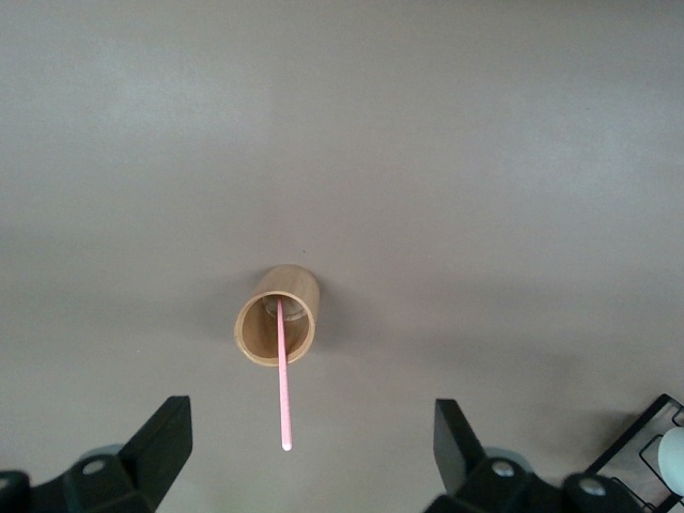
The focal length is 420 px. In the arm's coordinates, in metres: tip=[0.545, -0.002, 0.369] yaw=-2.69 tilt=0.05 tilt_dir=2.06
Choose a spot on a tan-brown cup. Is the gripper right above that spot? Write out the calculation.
Tan-brown cup: at (291, 283)
Spot straight below the gripper: (332, 255)
Error right in the image ≈ -0.043 m
Error up in the image ≈ -0.015 m
Image right, in the arm's axes = (cos(yaw), sin(yaw)) = (cos(-2.69), sin(-2.69)) = (-0.900, -0.436)
Image up, in the arm's axes = (-sin(yaw), cos(yaw)) = (0.436, -0.900)
Move = error right × image right + error up × image up = -0.043 × (-0.900, -0.436) + (-0.015) × (0.436, -0.900) = (0.032, 0.032) m
Target = tip + move = (0.545, -0.002) + (0.032, 0.032) = (0.577, 0.030) m
Length of the move = √(0.032² + 0.032²) = 0.045 m
Lined up (within 0.02 m)? 0.045 ≥ 0.02, so no
